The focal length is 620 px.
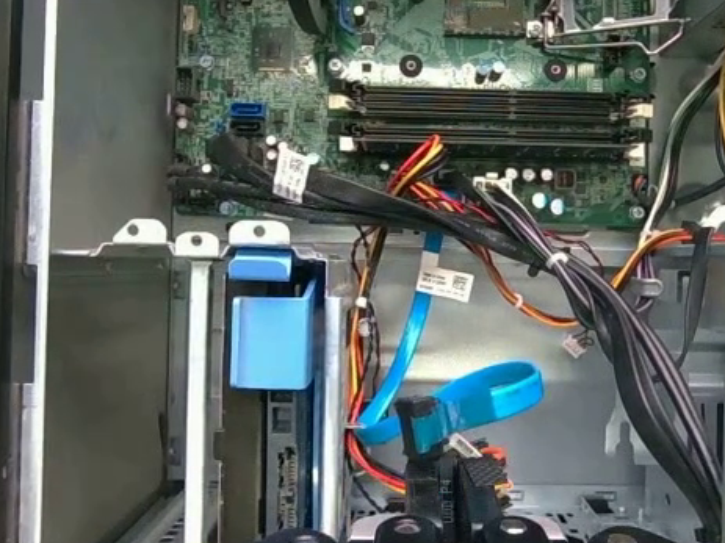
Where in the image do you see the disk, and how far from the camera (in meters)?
[270, 343], 0.180 meters

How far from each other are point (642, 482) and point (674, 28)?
23.6cm

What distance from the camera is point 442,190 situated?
280 mm

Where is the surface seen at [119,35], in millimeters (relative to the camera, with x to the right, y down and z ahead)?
(-96, -94, 249)

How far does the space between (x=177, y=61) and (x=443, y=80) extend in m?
0.14

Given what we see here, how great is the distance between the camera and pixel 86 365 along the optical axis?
0.816ft

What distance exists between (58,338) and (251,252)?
0.10 m

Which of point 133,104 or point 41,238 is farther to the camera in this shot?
point 133,104

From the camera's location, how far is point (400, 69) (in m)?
0.32

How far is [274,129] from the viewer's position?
32.0 centimetres

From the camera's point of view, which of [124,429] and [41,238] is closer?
[41,238]

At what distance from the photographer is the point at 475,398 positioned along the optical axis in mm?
206

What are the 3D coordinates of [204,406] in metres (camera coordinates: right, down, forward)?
(-0.045, 0.039, 0.184)

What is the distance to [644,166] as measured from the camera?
31.0 centimetres

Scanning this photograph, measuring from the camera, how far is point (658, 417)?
20.6cm

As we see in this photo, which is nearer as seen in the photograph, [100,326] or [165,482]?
[100,326]

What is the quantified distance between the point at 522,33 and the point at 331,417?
22.4cm

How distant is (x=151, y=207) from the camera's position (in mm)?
294

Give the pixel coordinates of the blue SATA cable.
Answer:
[498, 388]
